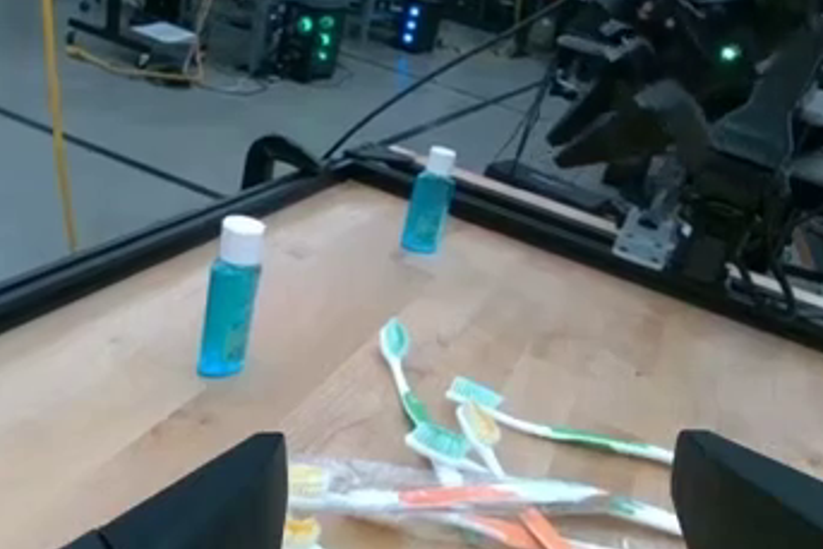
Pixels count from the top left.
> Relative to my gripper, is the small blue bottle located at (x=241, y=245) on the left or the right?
Left.
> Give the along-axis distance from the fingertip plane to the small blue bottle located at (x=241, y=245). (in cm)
Roughly 30.6 cm.
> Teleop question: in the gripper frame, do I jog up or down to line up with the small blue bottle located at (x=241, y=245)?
Down.
